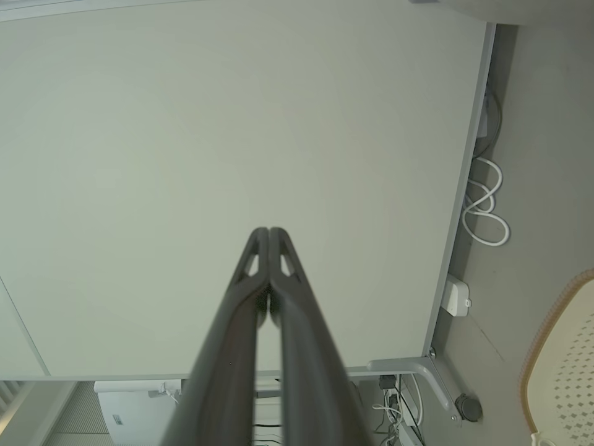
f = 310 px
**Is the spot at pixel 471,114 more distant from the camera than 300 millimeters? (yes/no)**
yes

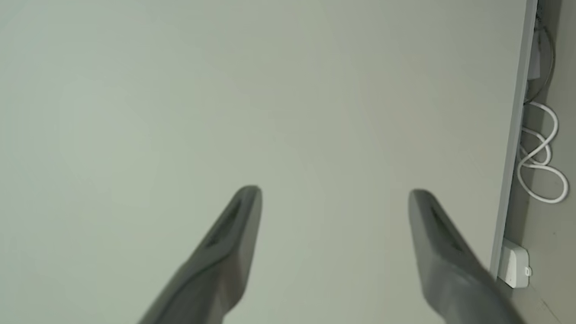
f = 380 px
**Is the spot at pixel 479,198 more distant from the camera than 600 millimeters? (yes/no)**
yes

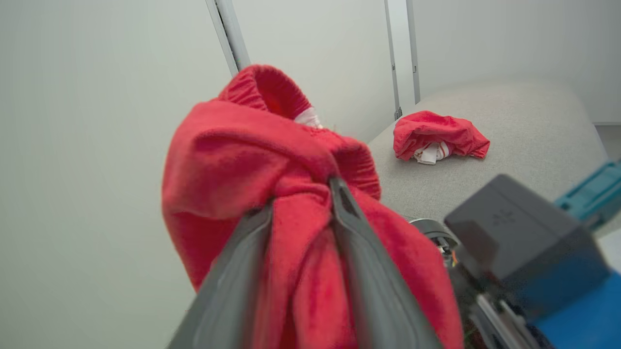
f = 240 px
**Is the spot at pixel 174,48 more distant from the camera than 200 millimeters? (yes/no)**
yes

